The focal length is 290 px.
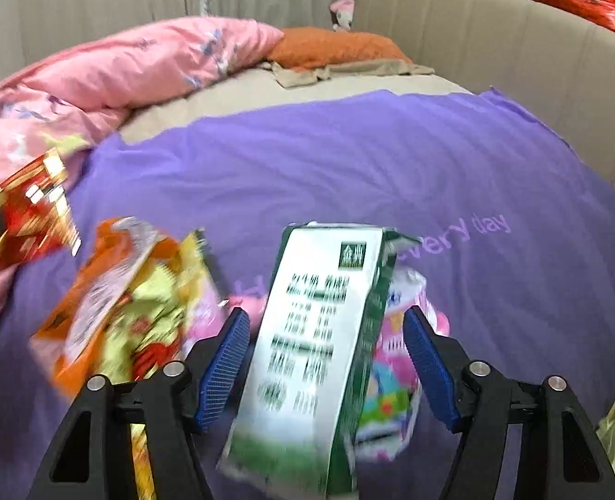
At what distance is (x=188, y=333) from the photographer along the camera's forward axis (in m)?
0.137

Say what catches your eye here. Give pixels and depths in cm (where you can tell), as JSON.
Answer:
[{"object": "pink cartoon wrapper", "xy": [395, 374], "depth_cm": 13.7}, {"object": "pink duvet", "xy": [93, 76]}, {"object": "beige headboard", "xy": [534, 48], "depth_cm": 38.8}, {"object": "orange snack bag", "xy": [107, 298], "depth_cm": 13.0}]

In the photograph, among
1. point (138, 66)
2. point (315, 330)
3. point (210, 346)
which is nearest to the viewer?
point (210, 346)

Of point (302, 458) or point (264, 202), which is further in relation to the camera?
point (264, 202)

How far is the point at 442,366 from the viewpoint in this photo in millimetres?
75

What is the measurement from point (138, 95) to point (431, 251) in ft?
2.092

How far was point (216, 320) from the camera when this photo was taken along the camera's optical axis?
146 millimetres

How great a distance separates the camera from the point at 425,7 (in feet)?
2.099

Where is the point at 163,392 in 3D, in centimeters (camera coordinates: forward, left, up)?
(6.4, 4.0, -3.9)

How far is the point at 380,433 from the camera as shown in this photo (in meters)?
0.124

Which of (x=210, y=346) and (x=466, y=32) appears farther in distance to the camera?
(x=466, y=32)

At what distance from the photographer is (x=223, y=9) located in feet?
4.315

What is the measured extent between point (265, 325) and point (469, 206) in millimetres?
246

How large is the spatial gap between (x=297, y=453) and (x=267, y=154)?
31.9 cm

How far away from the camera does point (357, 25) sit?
3.351 ft

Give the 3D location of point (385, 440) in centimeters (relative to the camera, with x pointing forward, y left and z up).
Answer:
(12.1, -3.8, -9.9)

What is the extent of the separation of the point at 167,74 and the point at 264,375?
25.82 inches

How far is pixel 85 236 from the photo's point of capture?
0.254m
